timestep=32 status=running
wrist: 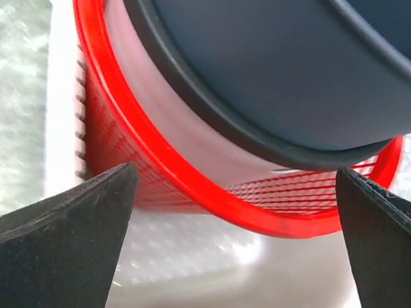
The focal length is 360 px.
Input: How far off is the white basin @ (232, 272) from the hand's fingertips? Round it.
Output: about 33 cm
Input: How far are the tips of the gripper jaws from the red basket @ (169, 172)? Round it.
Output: about 3 cm
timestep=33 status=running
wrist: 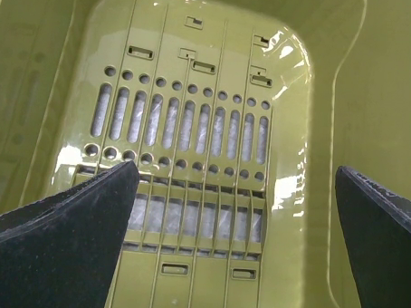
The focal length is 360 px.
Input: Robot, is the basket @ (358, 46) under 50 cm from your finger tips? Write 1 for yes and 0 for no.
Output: 1
